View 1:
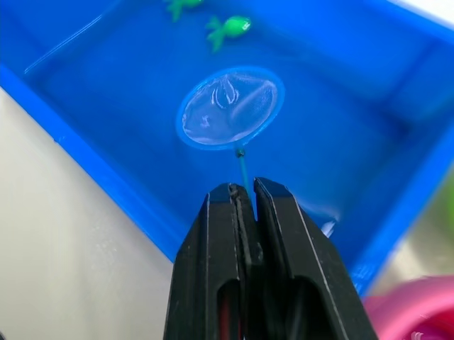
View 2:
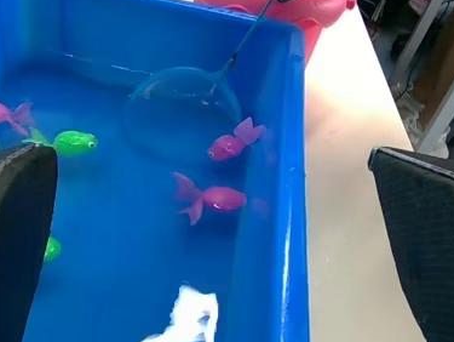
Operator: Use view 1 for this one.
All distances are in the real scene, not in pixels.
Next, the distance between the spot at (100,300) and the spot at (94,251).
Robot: 34 millimetres
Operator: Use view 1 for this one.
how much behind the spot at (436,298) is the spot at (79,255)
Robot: 91 millimetres
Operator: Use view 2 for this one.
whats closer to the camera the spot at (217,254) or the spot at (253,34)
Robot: The spot at (217,254)
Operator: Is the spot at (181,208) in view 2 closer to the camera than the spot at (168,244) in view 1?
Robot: Nope
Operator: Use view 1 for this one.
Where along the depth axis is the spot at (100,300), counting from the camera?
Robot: 189 millimetres
